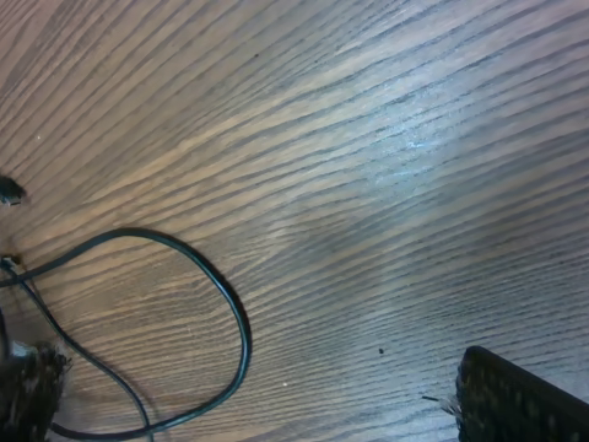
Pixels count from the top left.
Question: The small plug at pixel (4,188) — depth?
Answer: 26.3 centimeters

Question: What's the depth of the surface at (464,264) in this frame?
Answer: 17.5 centimeters

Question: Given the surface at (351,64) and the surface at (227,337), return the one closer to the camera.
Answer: the surface at (351,64)

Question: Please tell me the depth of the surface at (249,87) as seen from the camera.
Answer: 19.5 centimeters

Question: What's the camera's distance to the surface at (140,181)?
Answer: 22.7 centimeters

